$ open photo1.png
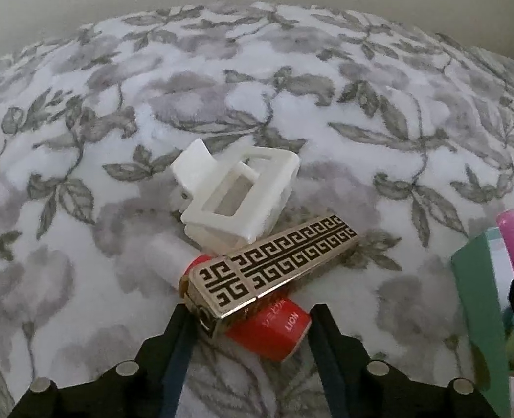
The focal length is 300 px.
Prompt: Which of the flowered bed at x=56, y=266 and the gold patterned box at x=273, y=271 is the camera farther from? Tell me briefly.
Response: It would be the flowered bed.

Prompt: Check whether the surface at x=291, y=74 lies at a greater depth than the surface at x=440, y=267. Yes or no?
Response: Yes

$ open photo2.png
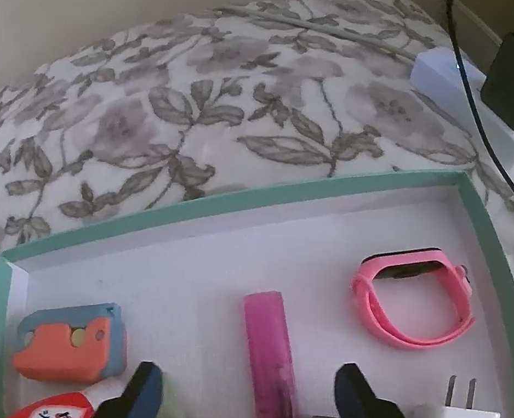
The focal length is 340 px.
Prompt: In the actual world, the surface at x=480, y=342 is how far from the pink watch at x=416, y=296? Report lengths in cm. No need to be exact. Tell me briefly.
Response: That's roughly 5 cm.

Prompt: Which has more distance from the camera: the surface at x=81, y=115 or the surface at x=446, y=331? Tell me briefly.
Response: The surface at x=81, y=115, I'd say.

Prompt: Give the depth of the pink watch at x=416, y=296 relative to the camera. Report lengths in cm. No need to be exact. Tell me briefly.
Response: Somewhere near 16 cm.

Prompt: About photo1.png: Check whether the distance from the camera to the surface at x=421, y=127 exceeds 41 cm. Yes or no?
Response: No

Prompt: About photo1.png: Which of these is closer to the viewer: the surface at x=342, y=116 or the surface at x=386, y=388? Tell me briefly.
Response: That would be the surface at x=386, y=388.

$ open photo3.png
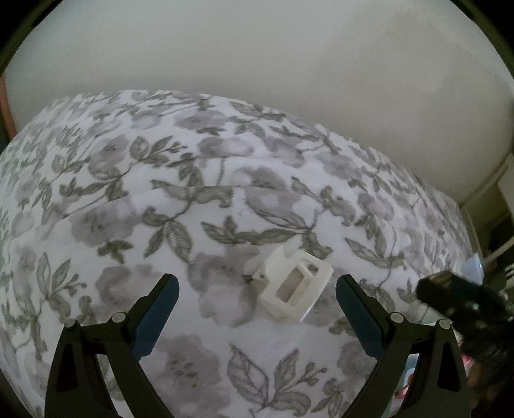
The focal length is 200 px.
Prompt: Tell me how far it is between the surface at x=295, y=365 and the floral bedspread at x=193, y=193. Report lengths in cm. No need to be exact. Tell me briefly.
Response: It's about 17 cm.

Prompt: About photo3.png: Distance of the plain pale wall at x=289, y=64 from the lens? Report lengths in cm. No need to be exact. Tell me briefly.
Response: Around 26 cm.

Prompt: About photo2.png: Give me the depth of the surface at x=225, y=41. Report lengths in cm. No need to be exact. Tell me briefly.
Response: Approximately 31 cm.

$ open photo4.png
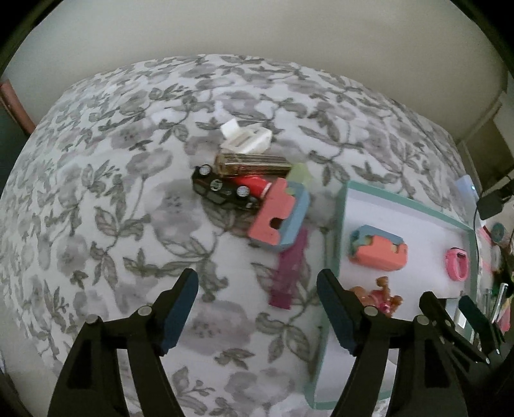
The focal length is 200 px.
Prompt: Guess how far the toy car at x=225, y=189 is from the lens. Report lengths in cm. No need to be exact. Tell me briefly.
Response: It's about 18 cm away.

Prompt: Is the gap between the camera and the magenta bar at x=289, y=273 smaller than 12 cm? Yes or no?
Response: No

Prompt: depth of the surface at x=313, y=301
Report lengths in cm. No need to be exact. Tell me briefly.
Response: Estimated at 17 cm.

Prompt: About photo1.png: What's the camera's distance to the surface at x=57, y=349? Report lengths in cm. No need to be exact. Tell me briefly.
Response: Approximately 11 cm.

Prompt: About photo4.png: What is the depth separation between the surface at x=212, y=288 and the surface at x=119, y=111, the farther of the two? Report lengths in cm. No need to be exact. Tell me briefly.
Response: The surface at x=119, y=111 is farther by 8 cm.

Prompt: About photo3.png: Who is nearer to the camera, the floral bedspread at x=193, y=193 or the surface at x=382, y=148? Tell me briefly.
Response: The closer one is the floral bedspread at x=193, y=193.

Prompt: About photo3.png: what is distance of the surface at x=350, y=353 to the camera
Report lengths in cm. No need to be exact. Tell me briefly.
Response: Close to 13 cm.

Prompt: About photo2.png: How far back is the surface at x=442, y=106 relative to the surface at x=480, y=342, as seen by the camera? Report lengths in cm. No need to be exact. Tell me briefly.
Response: It's 9 cm farther away.

